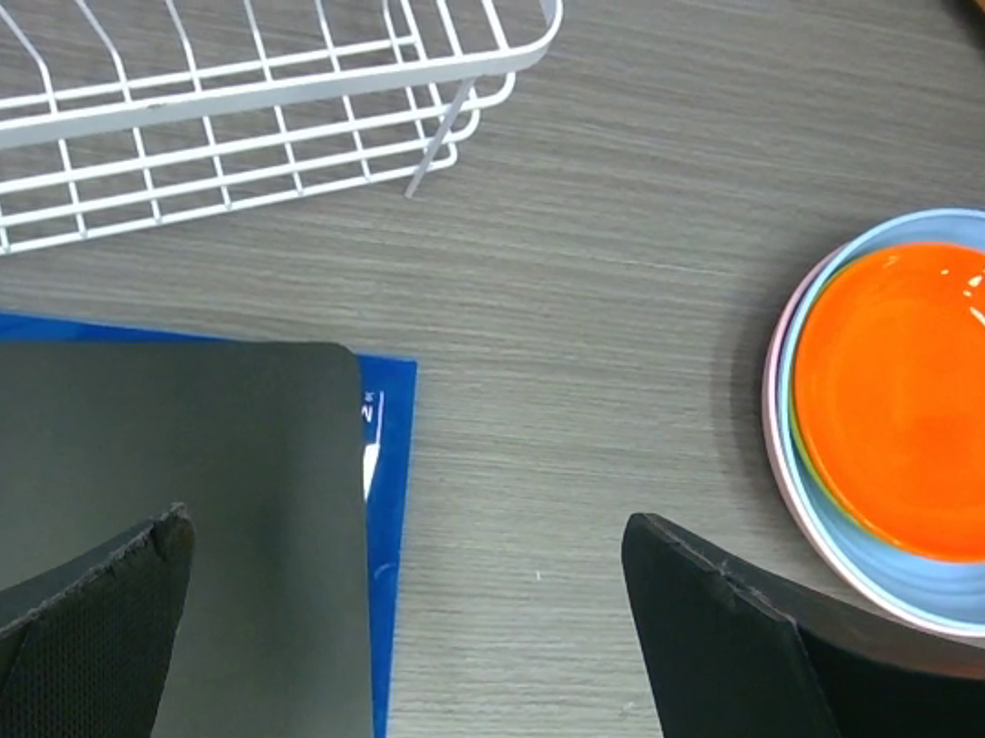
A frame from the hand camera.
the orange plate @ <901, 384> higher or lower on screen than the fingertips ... higher
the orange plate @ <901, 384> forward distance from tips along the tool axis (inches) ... 6.3
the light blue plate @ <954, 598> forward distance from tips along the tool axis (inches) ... 2.9
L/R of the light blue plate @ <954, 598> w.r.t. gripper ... right
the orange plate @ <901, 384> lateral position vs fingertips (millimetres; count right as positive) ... 233
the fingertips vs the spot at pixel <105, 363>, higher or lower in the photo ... lower
